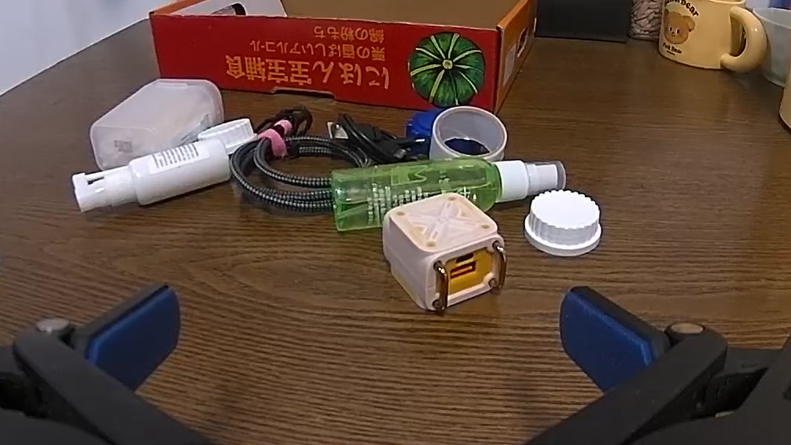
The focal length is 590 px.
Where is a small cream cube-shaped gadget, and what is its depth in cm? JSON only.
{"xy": [442, 246], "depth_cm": 24.2}
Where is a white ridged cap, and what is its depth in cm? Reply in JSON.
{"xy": [560, 225], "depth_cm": 28.1}
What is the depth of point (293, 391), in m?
0.213
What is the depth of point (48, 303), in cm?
25.6
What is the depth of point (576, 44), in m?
0.626
